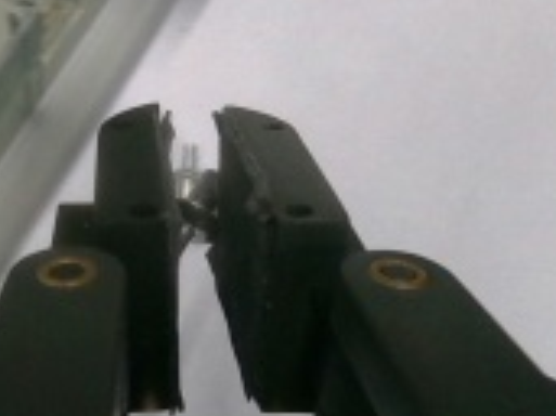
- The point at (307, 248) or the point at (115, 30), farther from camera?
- Between the point at (307, 248) and the point at (115, 30), the object deeper in the scene is the point at (115, 30).
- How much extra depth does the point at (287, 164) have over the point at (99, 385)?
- The depth of the point at (287, 164) exceeds that of the point at (99, 385) by 3.6 cm.
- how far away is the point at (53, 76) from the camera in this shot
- The image puts the point at (53, 76) at a depth of 14.7 cm.
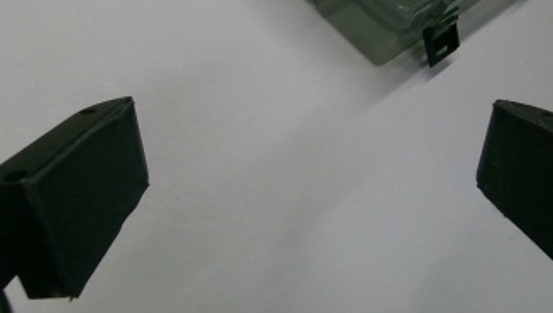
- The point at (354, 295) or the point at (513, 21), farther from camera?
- Between the point at (354, 295) and the point at (513, 21), the object deeper in the scene is the point at (513, 21).
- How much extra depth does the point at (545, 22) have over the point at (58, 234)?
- The depth of the point at (545, 22) exceeds that of the point at (58, 234) by 19.5 cm.
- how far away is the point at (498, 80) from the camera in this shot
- The image puts the point at (498, 80) at a depth of 23.3 cm.
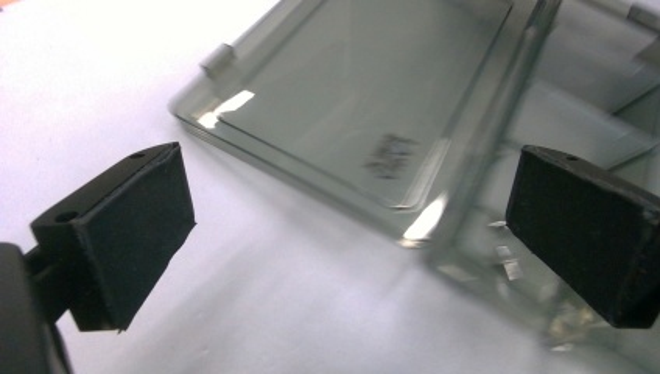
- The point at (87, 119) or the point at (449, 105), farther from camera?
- Between the point at (87, 119) and the point at (449, 105), the object deeper in the scene is the point at (449, 105).
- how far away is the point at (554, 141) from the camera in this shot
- The image puts the point at (554, 141) at a depth of 19.8 cm.
